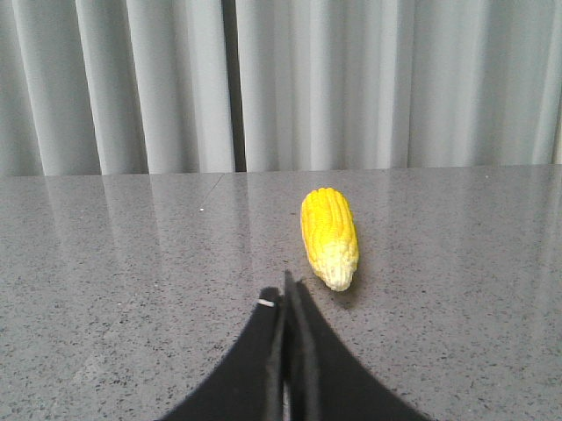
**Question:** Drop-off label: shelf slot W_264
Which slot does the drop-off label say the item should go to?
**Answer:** It should go to shelf slot W_264.

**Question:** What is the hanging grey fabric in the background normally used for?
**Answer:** A curtain like that is normally used to block light or give privacy.

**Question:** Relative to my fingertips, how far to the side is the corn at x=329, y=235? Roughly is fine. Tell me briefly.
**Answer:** Best guess: 4 cm to the right.

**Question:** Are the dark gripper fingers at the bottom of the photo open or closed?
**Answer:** The gripper looks closed, with its fingers close together.

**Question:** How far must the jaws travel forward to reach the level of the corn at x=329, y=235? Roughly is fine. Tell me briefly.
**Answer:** Around 23 cm forward.

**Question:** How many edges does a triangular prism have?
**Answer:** Nine edges

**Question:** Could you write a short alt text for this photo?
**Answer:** A bumpy yellow object rests on a speckled grey surface in front of a pleated grey curtain.

